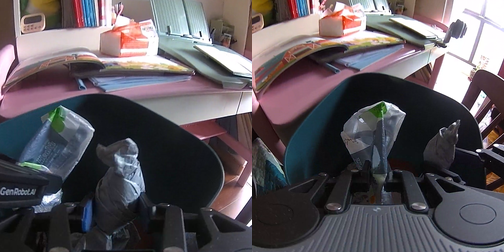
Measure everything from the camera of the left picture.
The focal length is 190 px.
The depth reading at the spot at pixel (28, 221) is 7 cm.
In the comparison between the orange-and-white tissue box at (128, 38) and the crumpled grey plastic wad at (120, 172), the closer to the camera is the crumpled grey plastic wad.
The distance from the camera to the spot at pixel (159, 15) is 70 cm.
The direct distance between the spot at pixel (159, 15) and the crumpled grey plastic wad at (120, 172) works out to 76 cm.
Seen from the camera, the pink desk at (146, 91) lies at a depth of 34 cm.
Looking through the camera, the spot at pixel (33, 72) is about 30 cm away.
